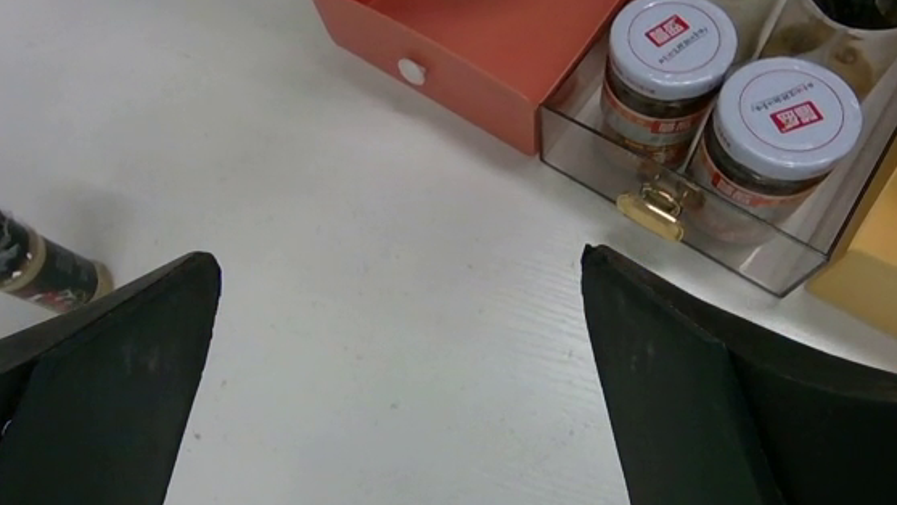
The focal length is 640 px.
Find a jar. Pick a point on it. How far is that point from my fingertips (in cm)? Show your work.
Where the fingertips would meet: pixel (398, 262), depth ~ 14.9 cm
Jar: pixel (672, 39), depth ~ 31.8 cm
Ahead = object depth - fingertip depth = 31.8 - 14.9 = 16.9 cm
Right of the fingertips ~ 13.2 cm
Down from the fingertips ~ -9.0 cm
Distance = sqrt(ahead**2 + right**2 + down**2) = sqrt(16.9**2 + 13.2**2 + (-9.0)**2) = 23.3 cm
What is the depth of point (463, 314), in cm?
37.2
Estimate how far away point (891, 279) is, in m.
0.290
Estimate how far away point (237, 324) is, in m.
0.391
